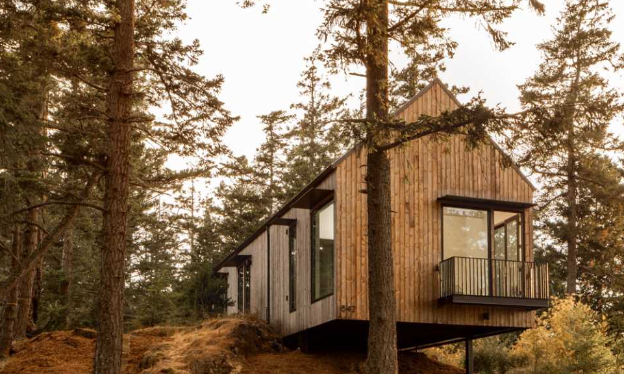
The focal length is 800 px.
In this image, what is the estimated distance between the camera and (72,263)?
28461mm

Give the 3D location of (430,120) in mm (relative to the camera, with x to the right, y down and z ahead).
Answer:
(1764, -991, 11739)

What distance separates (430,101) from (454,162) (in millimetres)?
1514

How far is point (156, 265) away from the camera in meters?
36.4

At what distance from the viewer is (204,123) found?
13.9 m

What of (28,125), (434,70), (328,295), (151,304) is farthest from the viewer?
(151,304)

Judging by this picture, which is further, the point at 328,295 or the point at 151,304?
the point at 151,304

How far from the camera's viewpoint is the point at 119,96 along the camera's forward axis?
12.3m

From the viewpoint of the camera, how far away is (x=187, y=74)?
13.5 metres

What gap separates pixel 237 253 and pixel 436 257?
10193 mm

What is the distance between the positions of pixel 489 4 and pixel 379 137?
3.07 m

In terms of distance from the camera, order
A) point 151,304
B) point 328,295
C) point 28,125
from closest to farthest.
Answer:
point 28,125, point 328,295, point 151,304

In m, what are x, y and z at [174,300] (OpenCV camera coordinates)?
(-4.99, 4.15, 29.51)

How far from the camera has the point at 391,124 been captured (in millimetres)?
11666

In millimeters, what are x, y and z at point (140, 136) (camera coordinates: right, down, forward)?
(-3659, -1096, 17312)

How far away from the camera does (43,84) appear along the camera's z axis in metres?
16.3

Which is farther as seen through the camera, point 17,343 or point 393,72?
point 17,343

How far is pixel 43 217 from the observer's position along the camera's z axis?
25.2m

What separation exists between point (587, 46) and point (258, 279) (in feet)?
50.9

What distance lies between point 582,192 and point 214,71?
68.2 feet

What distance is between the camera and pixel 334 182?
56.8 ft

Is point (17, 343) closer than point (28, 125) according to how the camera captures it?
No

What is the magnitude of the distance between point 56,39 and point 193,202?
27535 millimetres
